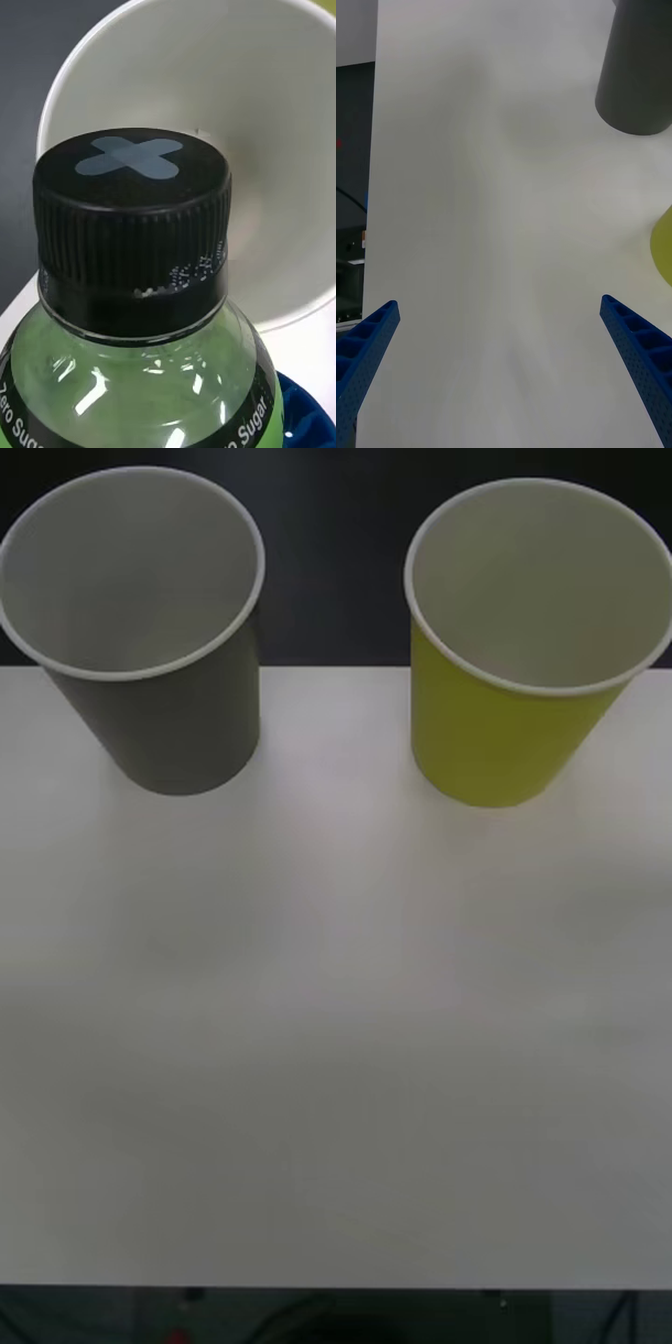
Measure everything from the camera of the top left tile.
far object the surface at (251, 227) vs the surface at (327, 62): The surface at (251, 227)
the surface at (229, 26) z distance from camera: 29.4 cm
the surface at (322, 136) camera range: 32.2 cm
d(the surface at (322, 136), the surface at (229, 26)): 10.3 cm
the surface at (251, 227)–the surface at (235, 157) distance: 7.8 cm
